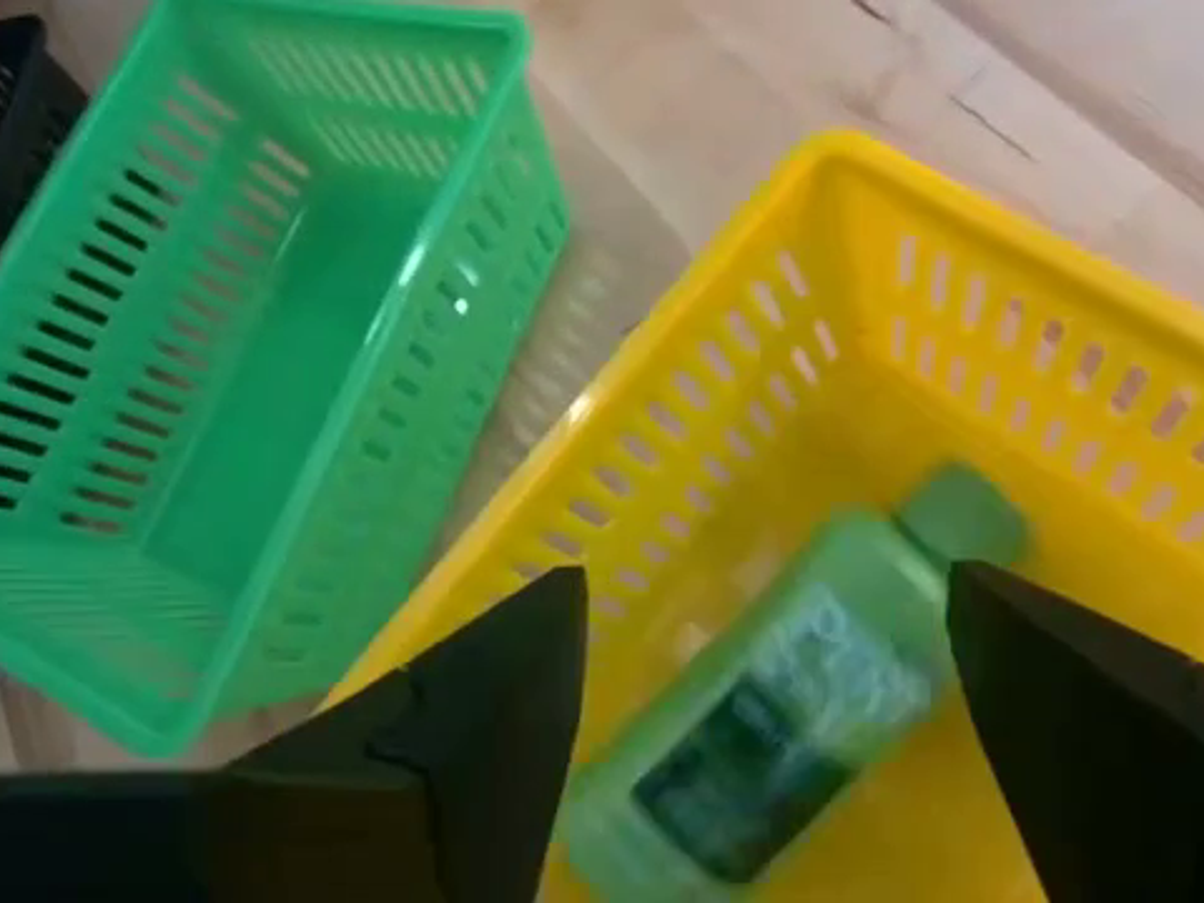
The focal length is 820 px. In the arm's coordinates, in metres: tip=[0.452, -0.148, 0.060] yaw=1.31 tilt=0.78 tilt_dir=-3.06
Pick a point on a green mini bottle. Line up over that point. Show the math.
Green mini bottle: pixel (796, 675)
Where the gripper would land: (813, 616)
Gap right in the picture: about -0.004 m
Gap up in the picture: about -0.009 m
Picture right, in the arm's axes = (cos(yaw), sin(yaw)) = (cos(1.31), sin(1.31)) = (0.258, 0.966)
Picture up, in the arm's axes = (-sin(yaw), cos(yaw)) = (-0.966, 0.258)
Move = gap right * picture right + gap up * picture up = -0.004 * (0.258, 0.966) + (-0.009) * (-0.966, 0.258) = (0.008, -0.006) m
Target = tip + move = (0.452, -0.148) + (0.008, -0.006) = (0.460, -0.154) m
Distance to move = sqrt(0.008^2 + (-0.006)^2) = 0.010 m
Lined up to begin with (within 0.02 m)? 0.010 < 0.02, so yes
